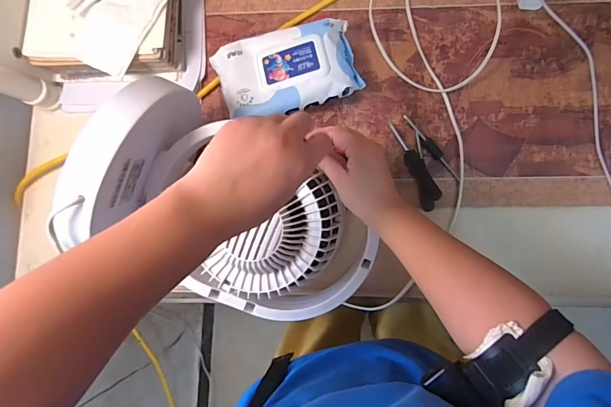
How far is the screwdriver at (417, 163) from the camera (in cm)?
53.7
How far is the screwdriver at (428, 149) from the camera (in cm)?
54.0
